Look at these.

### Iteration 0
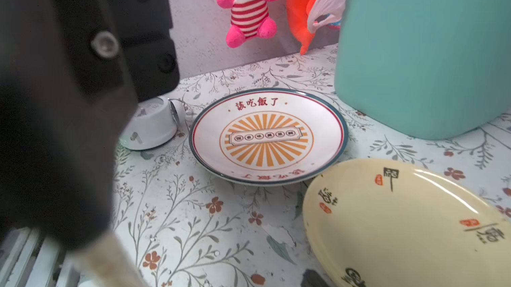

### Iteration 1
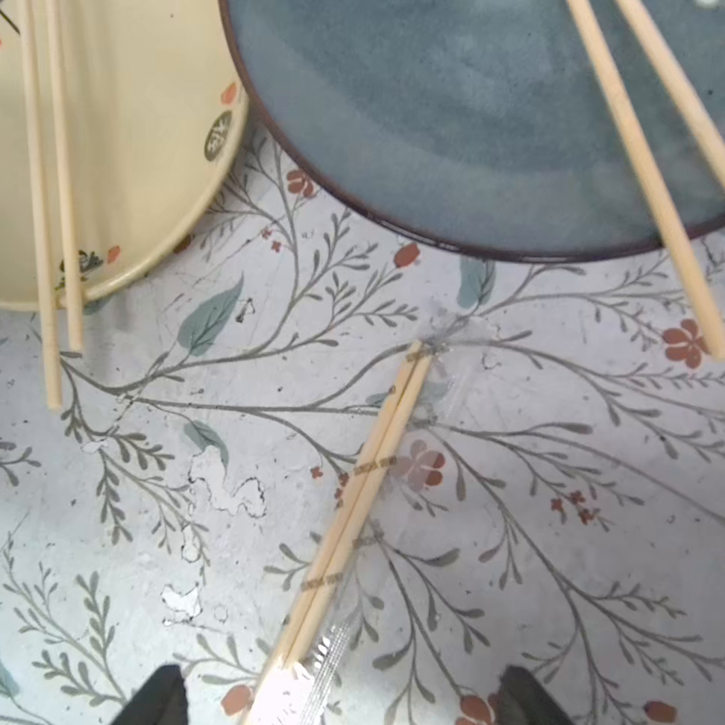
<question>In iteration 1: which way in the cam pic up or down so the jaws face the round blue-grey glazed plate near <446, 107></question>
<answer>Up</answer>

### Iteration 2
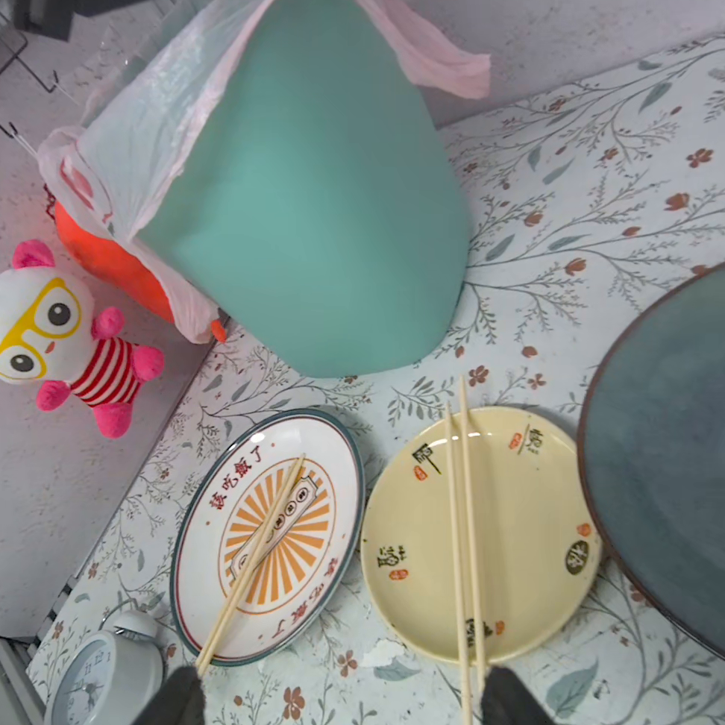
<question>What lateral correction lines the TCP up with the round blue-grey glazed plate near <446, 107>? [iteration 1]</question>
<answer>Right: 3.3cm</answer>
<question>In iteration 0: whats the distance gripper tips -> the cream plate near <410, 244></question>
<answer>18.0cm</answer>
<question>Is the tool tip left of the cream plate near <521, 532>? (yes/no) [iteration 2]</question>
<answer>Yes</answer>
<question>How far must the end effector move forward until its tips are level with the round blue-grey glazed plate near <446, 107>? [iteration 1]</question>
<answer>12.8cm</answer>
